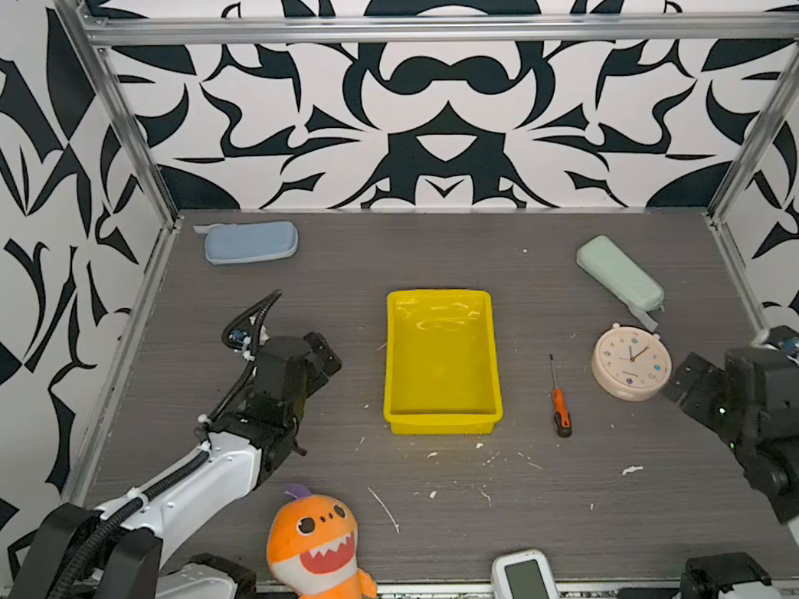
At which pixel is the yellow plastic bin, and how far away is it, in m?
(442, 375), 0.993 m
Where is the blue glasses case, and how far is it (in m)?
(250, 241), 1.146 m
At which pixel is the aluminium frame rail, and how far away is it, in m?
(93, 30), 0.939 m
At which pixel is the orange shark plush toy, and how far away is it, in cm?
(312, 544), 74.1 cm
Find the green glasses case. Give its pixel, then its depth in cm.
(606, 260), 112.7 cm
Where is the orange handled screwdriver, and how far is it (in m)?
(562, 421), 0.914 m
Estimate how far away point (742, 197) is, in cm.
120.1
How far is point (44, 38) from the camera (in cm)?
89.2
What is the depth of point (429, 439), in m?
0.918
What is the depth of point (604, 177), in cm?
122.9
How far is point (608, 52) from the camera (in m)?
1.009
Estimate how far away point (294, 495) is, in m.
0.798
